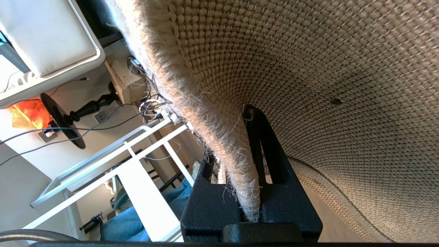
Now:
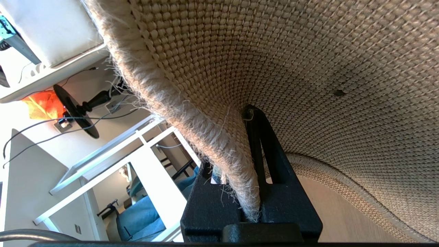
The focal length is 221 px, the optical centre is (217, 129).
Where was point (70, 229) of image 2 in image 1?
hidden
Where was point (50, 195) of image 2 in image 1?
[32, 207]
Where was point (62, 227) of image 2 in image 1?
hidden
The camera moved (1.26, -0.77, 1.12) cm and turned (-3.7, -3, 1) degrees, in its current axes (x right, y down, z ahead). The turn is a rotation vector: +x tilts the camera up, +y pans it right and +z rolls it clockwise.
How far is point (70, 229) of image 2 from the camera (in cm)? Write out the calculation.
Match in image 1: hidden, so can't triangulate
Depth ≈ 87.0 cm
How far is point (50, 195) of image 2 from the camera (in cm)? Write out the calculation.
Match in image 1: (32, 207)
Lens distortion: small
Corrected for the turn = (32, 207) rotated by (3.7, 3, -1) degrees = (55, 191)
Parallax in x = 55 − 50 = 5 px, too small to triangulate
Depth ≈ 93.1 cm
